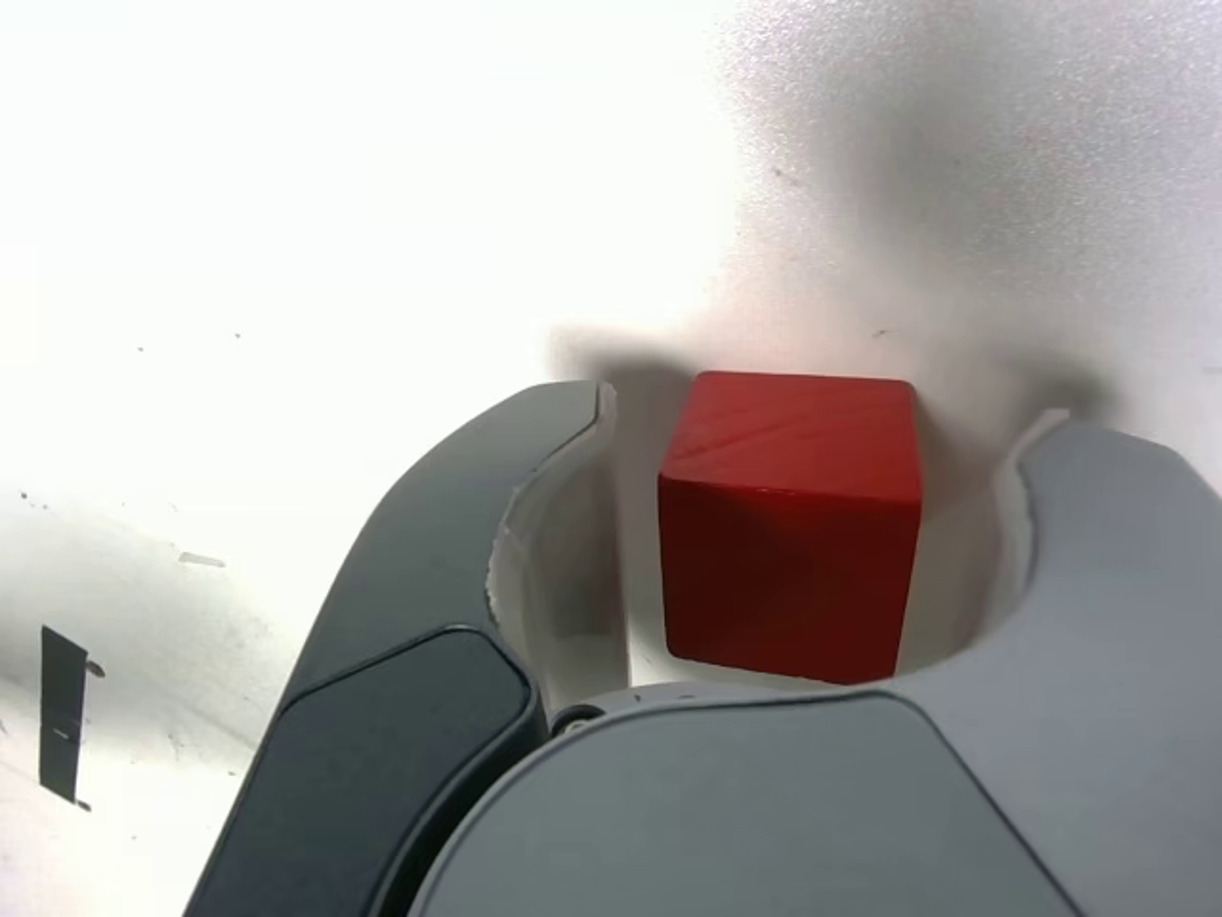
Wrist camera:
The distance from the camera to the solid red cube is 0.118 meters.
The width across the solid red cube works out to 0.039 meters.
